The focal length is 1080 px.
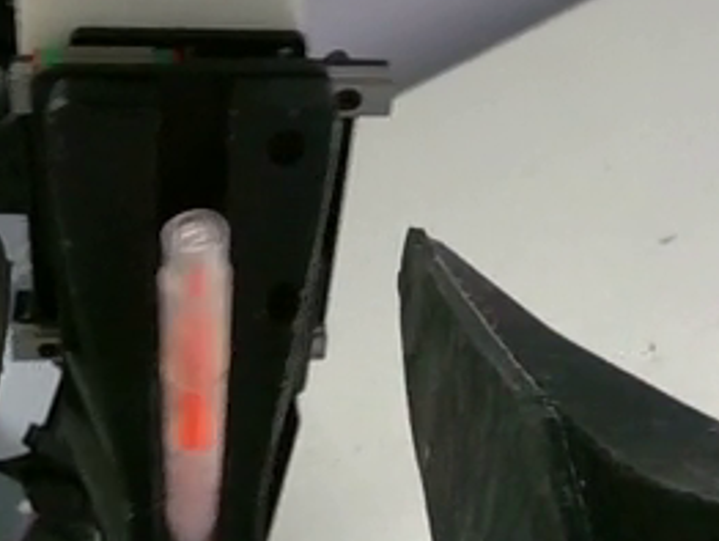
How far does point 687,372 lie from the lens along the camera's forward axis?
625 mm

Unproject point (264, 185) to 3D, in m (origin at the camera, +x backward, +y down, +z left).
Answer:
(-0.214, -0.017, 0.019)

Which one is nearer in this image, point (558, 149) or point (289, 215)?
point (289, 215)

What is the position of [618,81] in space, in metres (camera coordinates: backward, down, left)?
(-0.754, -0.131, -0.177)

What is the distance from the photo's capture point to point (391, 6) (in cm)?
82.2

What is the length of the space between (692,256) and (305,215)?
19.15 inches

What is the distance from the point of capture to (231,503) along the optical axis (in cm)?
21.9

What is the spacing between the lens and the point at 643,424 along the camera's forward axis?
0.089 metres

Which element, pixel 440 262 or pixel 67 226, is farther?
pixel 67 226

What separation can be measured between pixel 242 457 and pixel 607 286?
48.5cm

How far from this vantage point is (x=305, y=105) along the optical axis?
21.2cm

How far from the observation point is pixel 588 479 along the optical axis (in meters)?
0.075

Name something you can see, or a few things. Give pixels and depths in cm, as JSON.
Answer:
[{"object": "pen", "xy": [198, 407], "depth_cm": 18.1}]

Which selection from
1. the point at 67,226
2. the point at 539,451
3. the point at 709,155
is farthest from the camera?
the point at 709,155

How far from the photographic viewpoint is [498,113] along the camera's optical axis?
785 millimetres

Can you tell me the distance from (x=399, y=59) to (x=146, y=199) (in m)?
0.675

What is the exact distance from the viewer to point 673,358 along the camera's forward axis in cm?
63.2
